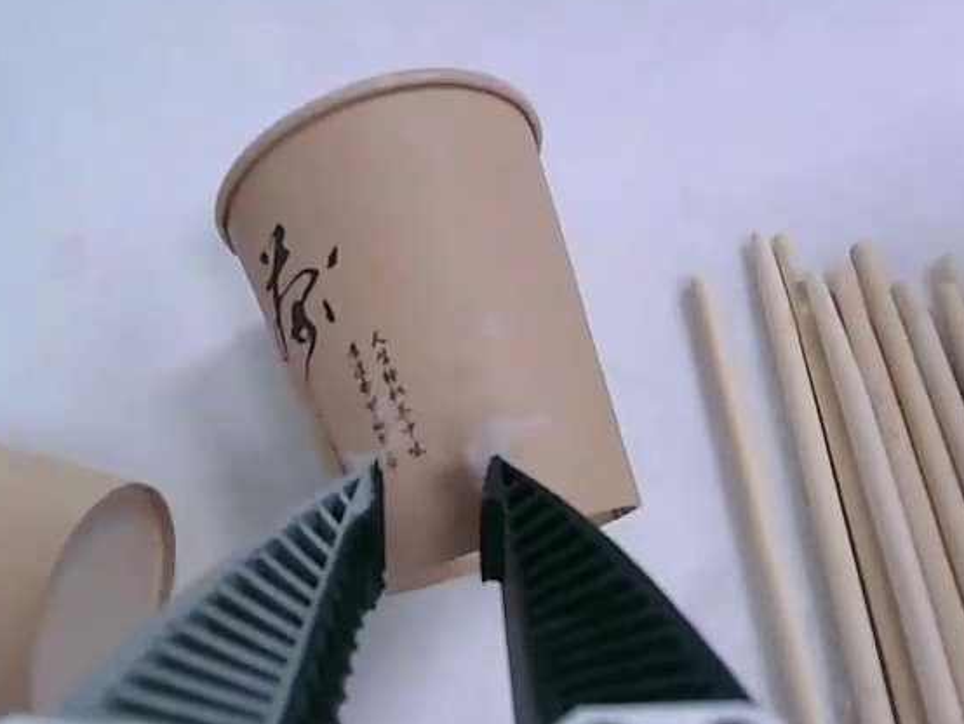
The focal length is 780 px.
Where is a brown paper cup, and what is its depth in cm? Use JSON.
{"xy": [388, 221], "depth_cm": 14.6}
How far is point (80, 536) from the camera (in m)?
0.155
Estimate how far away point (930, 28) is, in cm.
21.6
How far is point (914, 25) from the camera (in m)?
0.217
